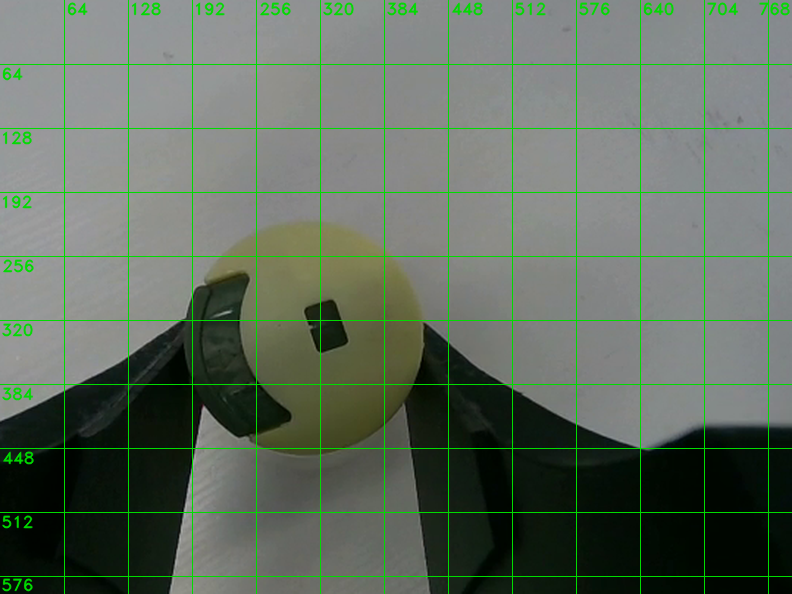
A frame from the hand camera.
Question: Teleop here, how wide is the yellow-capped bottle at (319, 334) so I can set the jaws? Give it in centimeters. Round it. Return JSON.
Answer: {"estimate_cm": 5}

